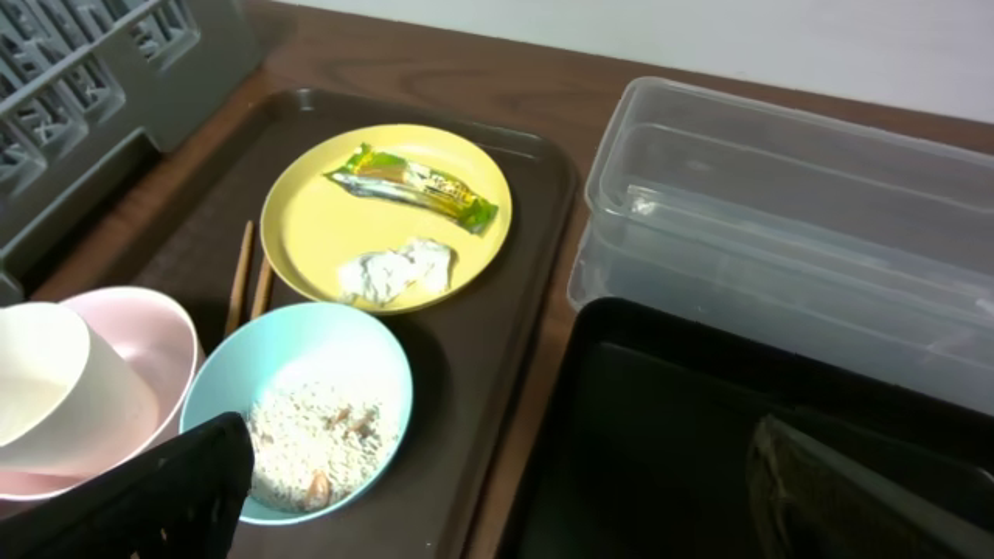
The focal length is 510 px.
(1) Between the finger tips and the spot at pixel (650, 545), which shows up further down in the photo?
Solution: The spot at pixel (650, 545) is further down in the photo.
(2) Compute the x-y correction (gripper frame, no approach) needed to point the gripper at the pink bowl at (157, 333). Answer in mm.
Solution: Aligning the claw with the pink bowl at (157, 333) in the gripper's frame takes 210 millimeters to the left and 90 millimeters down.
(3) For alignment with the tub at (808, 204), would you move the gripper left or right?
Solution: The side of the gripper that the tub at (808, 204) is on is the right.
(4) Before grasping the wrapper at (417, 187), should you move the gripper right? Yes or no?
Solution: No
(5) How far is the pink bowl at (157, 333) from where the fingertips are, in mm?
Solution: From the end effector fingertips to the pink bowl at (157, 333) it is 301 millimeters.
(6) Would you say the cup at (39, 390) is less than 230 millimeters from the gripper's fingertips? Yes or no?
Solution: No
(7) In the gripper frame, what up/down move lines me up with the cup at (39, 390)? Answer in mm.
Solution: For the arm to point straight at the cup at (39, 390), its up/down shift in the tool frame is 90 millimeters down.
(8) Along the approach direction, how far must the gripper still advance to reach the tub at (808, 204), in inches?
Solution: The along-axis distance from the fingertips to the tub at (808, 204) works out to 10.8 inches.
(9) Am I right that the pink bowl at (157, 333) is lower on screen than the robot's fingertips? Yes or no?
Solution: No.
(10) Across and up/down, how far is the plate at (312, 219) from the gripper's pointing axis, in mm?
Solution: In the tool frame, pointing the fingers straight at the plate at (312, 219) calls for a shift of 139 millimeters to the left and 49 millimeters down.
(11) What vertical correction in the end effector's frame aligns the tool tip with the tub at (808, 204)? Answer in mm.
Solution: The TCP, moving up or down in the tool frame to center on the tub at (808, 204), needs to go 29 millimeters down.
